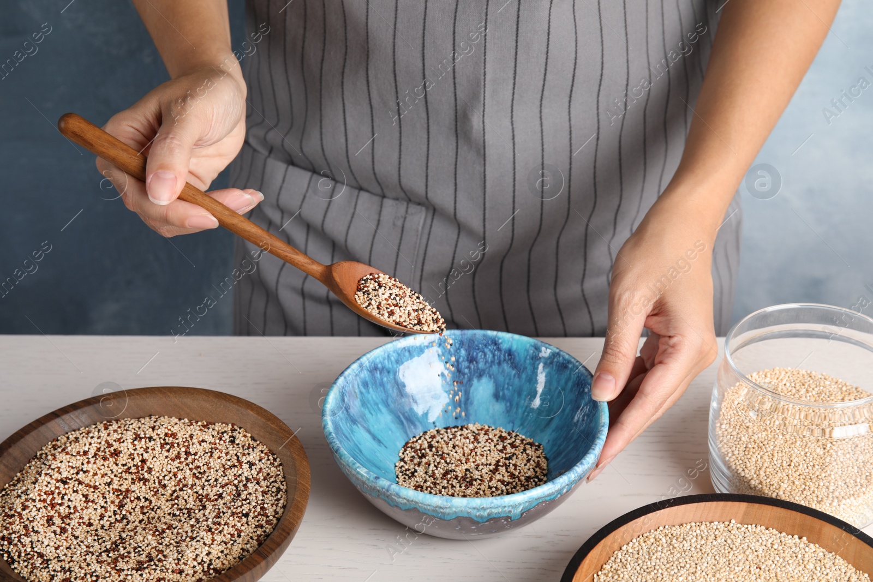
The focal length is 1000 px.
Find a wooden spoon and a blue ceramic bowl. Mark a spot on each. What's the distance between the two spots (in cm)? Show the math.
Wooden spoon: at (231, 218), depth ≈ 52.6 cm
Blue ceramic bowl: at (487, 398), depth ≈ 56.9 cm
Difference across the image ≈ 17.0 cm
Depth difference = 56.9 - 52.6 = 4.3 cm
Total distance = √(difference across the image² + depth difference²) = √(17.0² + 4.3²) = 17.5 cm
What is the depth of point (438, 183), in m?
0.650
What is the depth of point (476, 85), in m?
0.615
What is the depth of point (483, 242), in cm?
66.9
